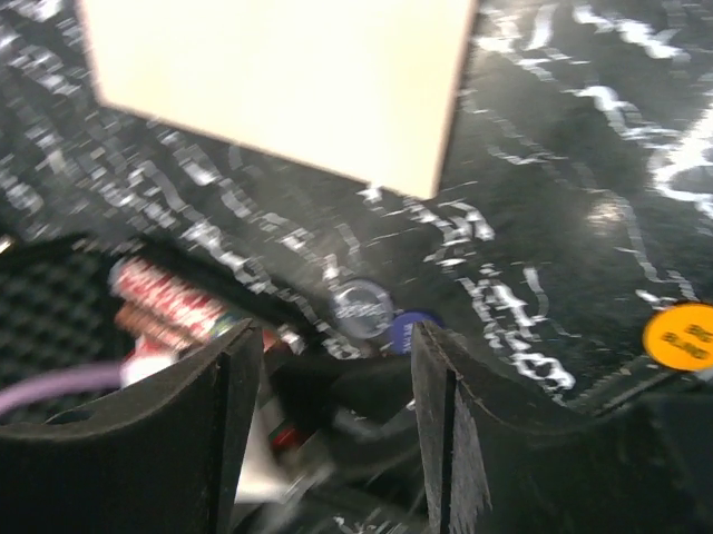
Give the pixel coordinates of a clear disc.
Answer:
(362,306)

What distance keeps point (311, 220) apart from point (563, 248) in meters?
0.18

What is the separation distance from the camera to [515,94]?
284 mm

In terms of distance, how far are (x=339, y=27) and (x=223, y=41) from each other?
0.09m

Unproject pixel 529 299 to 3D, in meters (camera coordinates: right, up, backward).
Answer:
(0.120, -0.023, -0.333)

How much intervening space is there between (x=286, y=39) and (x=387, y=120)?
0.09 m

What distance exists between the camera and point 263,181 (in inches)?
15.20

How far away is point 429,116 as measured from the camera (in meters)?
0.31

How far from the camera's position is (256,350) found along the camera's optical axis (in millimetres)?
140

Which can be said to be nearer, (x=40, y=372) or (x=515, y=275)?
(x=515, y=275)

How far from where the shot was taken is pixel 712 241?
272mm

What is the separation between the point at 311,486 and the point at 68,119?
411mm

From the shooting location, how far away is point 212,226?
42.9 centimetres

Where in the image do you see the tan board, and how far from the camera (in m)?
(285, 78), 0.336 m

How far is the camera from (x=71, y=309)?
0.46m

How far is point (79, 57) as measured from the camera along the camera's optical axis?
1.353 ft

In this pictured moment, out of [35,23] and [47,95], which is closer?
[35,23]

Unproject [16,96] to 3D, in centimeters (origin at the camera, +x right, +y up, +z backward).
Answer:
(-33.0, 16.6, -46.6)

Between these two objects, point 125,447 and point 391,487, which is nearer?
point 125,447
